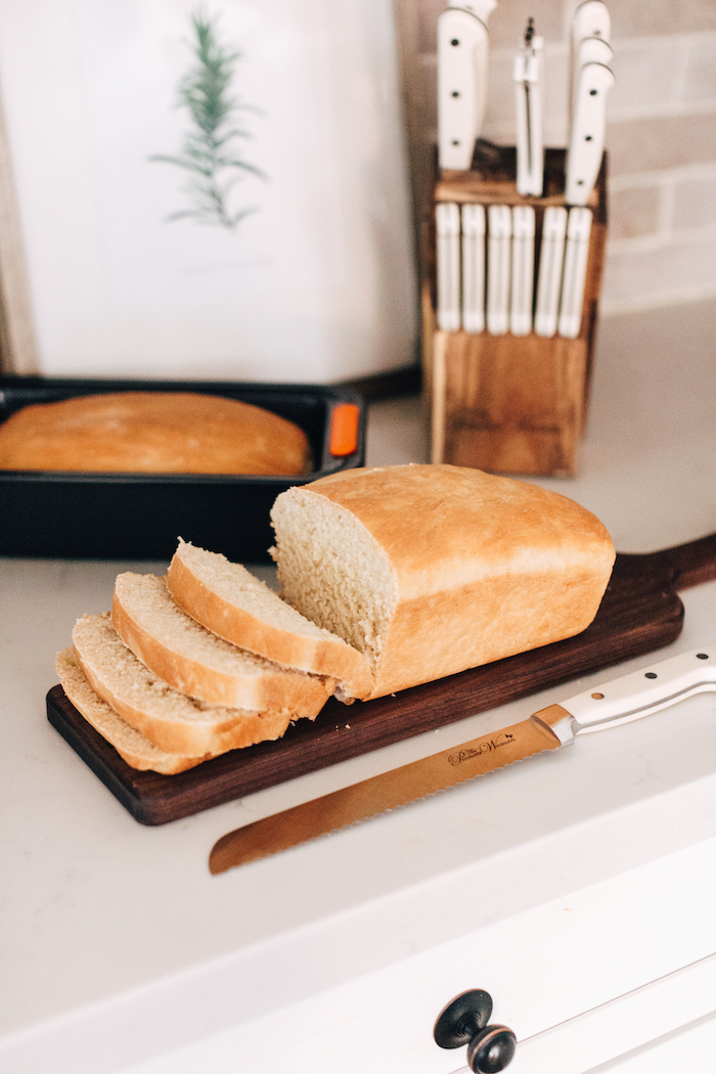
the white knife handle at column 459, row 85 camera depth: 0.89 metres.
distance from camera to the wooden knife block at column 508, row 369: 0.96 metres.
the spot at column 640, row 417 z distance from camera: 1.09 metres.
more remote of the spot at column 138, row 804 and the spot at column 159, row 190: The spot at column 159, row 190.
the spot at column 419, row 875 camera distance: 0.68 metres.
